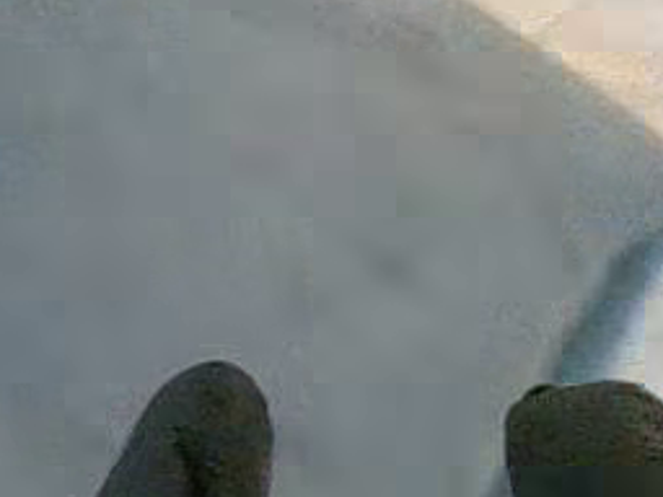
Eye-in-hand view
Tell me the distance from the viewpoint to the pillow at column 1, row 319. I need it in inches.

Depth: 9.0 in.

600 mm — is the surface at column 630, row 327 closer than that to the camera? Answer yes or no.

yes

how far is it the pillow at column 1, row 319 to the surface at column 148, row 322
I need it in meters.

0.033 m or so.

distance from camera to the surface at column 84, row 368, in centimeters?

The camera is 23.1 cm from the surface at column 84, row 368.

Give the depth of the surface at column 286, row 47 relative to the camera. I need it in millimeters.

It's 294 mm away.

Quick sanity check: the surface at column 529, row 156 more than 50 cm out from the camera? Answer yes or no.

no

